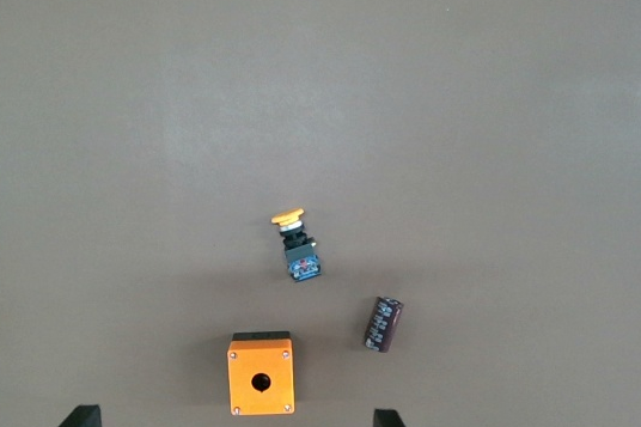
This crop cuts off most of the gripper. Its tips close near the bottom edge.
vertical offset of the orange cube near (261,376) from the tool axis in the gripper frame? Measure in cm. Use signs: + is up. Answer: -12.5
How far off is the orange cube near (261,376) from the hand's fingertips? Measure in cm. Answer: 37.8
